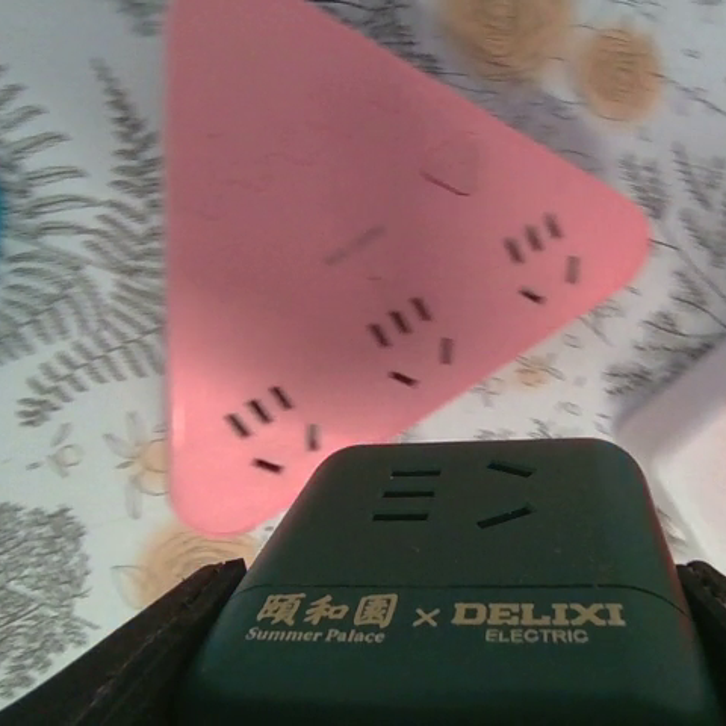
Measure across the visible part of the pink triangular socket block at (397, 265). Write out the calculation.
True size ~ 12.6 cm
Edges: (168, 267), (643, 264)
Size in the image = sqrt((643 - 168)**2 + (267 - 264)**2) = 475 px
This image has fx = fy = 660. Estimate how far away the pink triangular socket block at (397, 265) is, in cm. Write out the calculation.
Distance from the camera = focal length * true size / size in the image = 660 * 12.6 / 475 = 17.5 cm
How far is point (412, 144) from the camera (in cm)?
15.4
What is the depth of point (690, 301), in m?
0.230
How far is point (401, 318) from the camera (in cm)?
16.9
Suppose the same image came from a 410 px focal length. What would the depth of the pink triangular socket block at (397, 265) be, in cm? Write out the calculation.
Distance from the camera = focal length * true size / size in the image = 410 * 12.6 / 475 = 10.9 cm
